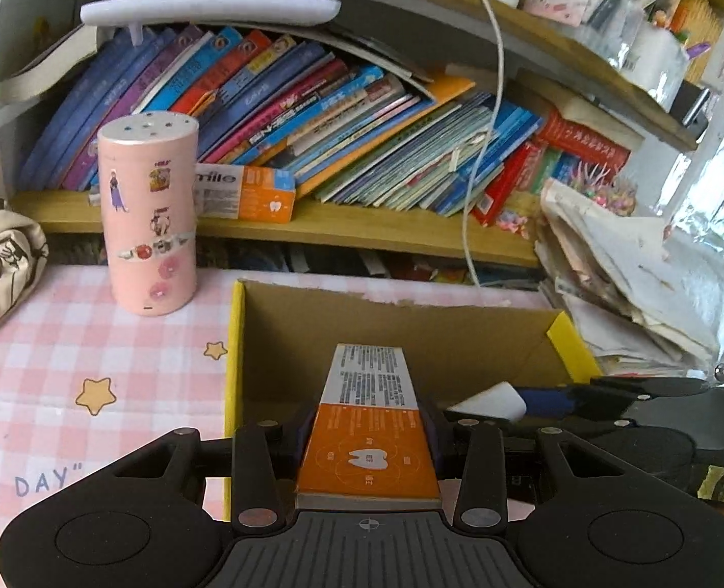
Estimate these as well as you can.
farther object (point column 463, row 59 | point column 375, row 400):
Point column 463, row 59
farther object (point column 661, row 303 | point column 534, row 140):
Point column 534, row 140
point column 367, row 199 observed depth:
468 mm
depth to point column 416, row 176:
467 mm
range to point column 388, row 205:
489 mm
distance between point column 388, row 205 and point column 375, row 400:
401 mm
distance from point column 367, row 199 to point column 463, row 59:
247 mm
